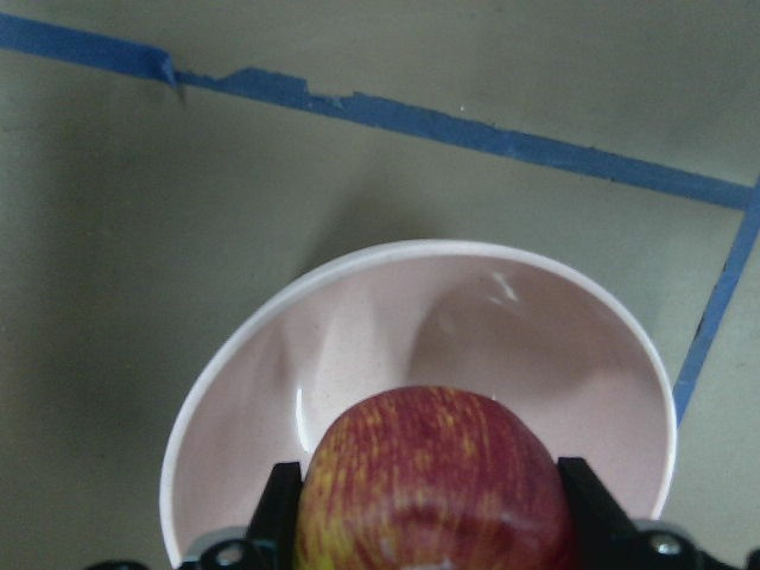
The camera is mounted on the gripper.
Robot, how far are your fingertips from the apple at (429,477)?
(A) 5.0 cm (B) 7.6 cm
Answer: (A)
